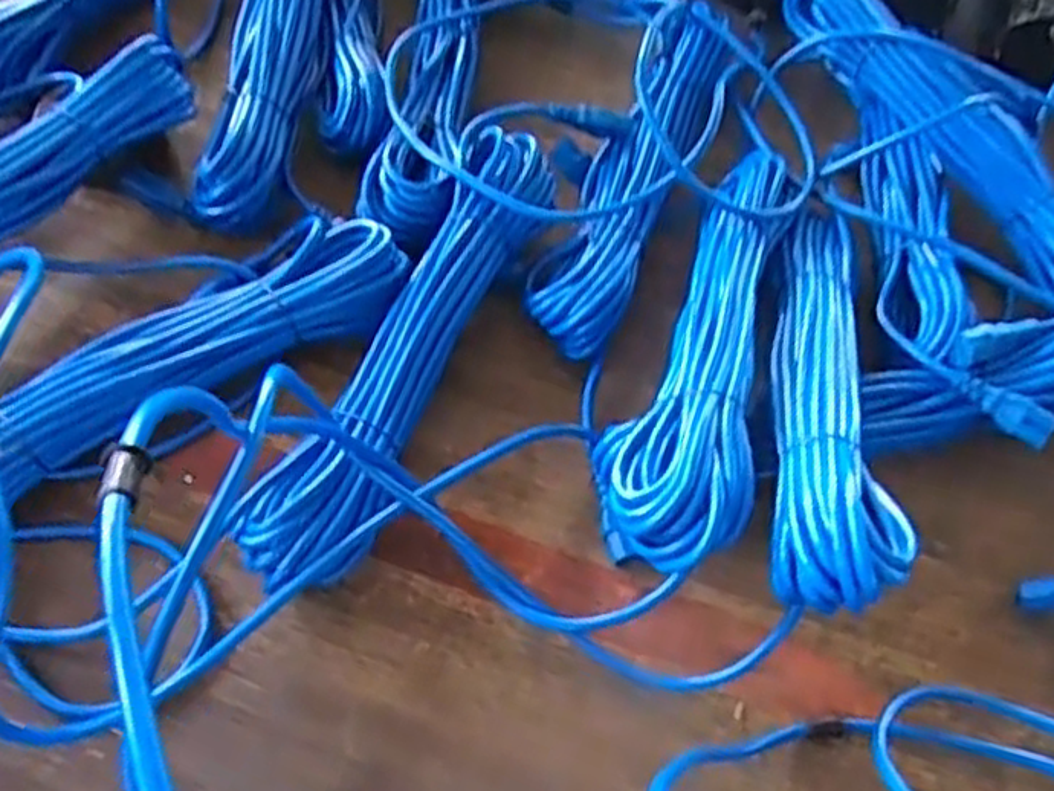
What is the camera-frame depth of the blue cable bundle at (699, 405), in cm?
62.4
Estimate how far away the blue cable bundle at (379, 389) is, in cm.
63.5
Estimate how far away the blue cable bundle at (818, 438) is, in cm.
60.3
